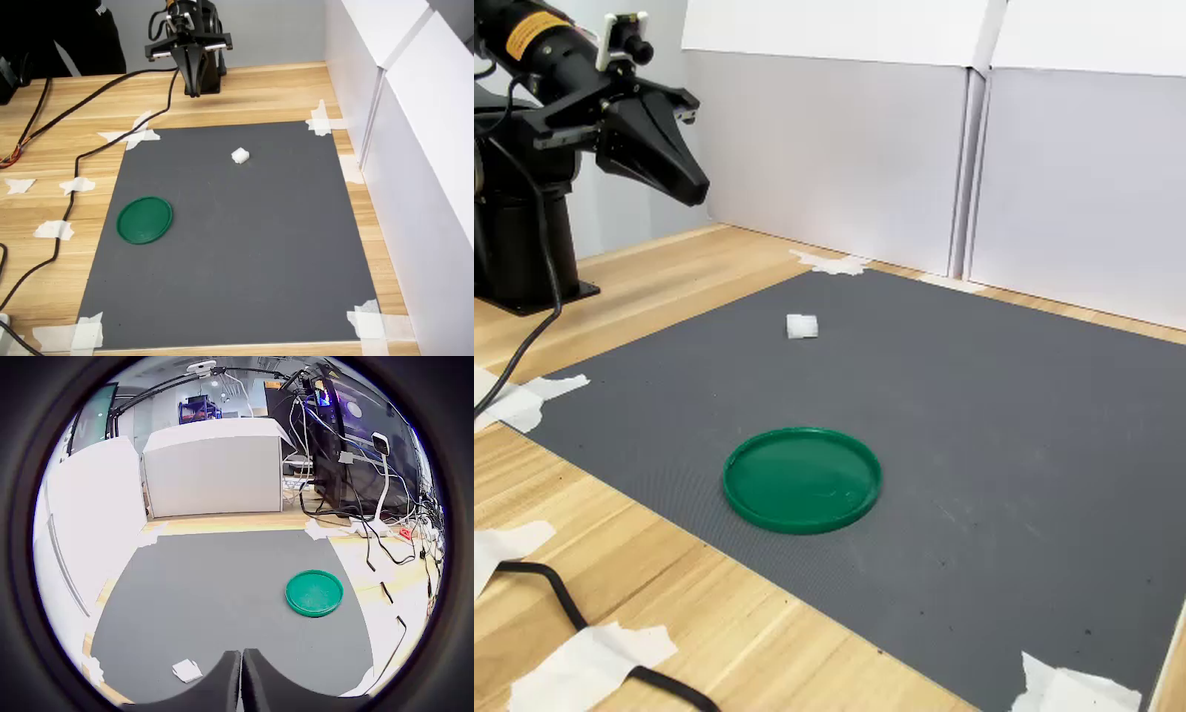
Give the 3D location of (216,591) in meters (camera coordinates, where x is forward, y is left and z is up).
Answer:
(0.290, 0.033, -0.072)

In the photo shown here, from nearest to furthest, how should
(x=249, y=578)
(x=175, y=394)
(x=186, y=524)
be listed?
(x=249, y=578) → (x=186, y=524) → (x=175, y=394)

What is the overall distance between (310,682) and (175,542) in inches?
14.48

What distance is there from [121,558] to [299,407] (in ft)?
2.021

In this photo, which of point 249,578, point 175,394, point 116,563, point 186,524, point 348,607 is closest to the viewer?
point 348,607

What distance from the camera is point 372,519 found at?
401 millimetres

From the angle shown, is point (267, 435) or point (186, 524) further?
point (186, 524)

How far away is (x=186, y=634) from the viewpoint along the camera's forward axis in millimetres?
223

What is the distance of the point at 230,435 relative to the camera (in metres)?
0.406

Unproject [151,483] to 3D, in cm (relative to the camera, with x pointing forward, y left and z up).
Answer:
(47.2, 22.3, 14.5)

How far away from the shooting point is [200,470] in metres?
0.453

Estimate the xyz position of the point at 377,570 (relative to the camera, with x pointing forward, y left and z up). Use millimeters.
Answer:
(278, -243, -54)

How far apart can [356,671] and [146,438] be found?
473.1cm

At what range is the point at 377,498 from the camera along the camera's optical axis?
16.72 inches

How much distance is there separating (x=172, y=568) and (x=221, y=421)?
1.185 ft

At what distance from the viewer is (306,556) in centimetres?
34.0

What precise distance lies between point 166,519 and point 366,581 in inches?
19.02

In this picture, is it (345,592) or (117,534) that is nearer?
(345,592)

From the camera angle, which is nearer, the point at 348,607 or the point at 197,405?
the point at 348,607

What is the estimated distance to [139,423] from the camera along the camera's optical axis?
123.19 inches

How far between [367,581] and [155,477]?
1.676ft

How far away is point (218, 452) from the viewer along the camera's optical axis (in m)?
0.427

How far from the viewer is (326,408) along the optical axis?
1.166 ft
